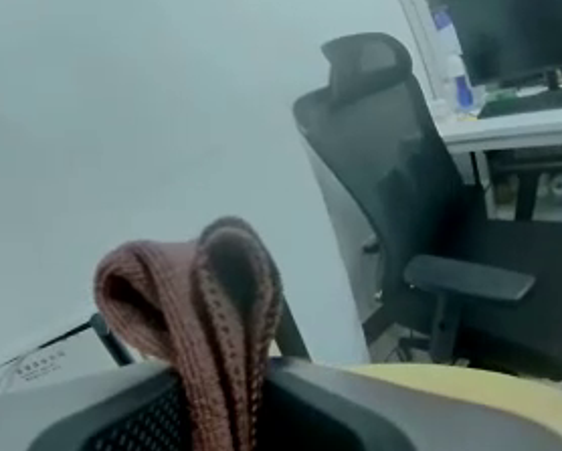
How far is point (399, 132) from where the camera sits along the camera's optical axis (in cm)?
84.6

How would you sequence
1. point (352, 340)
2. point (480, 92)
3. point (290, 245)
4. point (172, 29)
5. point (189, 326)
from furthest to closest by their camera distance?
1. point (480, 92)
2. point (352, 340)
3. point (290, 245)
4. point (172, 29)
5. point (189, 326)

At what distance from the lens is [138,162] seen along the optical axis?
0.500 meters

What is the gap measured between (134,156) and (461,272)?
24.38 inches

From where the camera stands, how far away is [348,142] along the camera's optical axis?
0.744m

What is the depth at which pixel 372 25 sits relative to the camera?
3.726 ft

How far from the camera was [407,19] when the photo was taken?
128.1 cm

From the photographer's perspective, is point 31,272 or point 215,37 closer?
point 31,272

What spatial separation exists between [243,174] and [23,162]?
0.419 metres

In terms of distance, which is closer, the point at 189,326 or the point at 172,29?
the point at 189,326

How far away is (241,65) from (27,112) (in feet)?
1.425

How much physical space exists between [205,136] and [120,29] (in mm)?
267

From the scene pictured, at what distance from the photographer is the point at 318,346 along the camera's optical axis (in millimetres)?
785

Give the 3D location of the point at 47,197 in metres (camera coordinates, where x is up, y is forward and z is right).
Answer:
(0.043, 0.417, -0.389)

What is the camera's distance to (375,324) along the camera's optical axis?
1.207 metres

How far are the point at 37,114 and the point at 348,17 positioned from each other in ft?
3.763

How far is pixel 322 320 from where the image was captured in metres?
0.782

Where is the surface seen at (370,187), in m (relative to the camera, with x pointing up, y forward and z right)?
(0.094, 0.756, 0.226)

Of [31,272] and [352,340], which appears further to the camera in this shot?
[352,340]

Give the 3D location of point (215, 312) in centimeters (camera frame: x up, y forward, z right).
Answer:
(-2.4, 8.0, -1.7)

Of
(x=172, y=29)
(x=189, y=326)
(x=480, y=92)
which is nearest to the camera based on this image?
(x=189, y=326)

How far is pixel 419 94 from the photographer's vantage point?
898 millimetres

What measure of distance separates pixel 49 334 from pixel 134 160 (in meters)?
0.357
